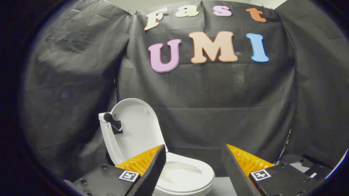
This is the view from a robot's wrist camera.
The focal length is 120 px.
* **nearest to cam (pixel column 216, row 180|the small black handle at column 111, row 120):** small black handle at column 111, row 120
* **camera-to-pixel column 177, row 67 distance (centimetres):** 87.5
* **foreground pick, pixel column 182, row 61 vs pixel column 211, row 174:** pixel column 211, row 174
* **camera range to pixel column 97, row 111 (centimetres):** 78.4
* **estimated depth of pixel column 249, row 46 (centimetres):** 68.1
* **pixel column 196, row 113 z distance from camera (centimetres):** 83.0
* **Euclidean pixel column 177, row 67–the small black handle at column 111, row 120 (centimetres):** 64.2
